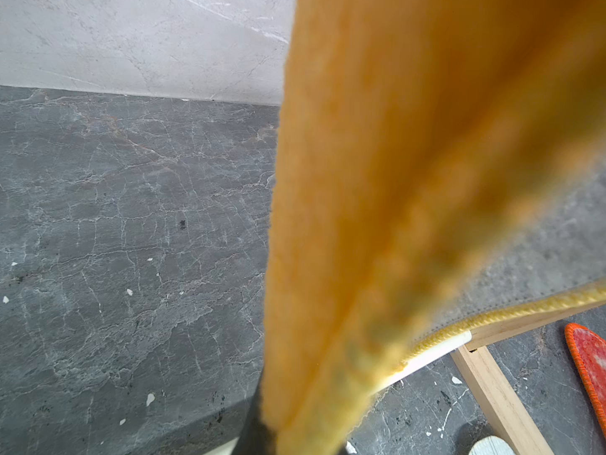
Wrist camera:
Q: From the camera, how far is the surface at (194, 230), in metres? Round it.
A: 0.24 metres.
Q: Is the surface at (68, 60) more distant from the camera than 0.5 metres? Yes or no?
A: No.
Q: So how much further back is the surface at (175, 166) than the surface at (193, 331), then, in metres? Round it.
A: 0.07 metres.
